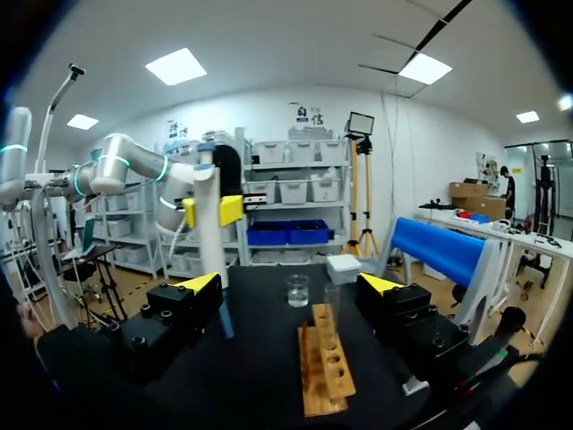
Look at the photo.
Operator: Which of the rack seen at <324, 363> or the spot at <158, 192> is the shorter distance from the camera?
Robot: the rack seen at <324, 363>
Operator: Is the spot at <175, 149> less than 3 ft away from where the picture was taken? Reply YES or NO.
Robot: NO
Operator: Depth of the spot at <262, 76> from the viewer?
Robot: 6.7 ft
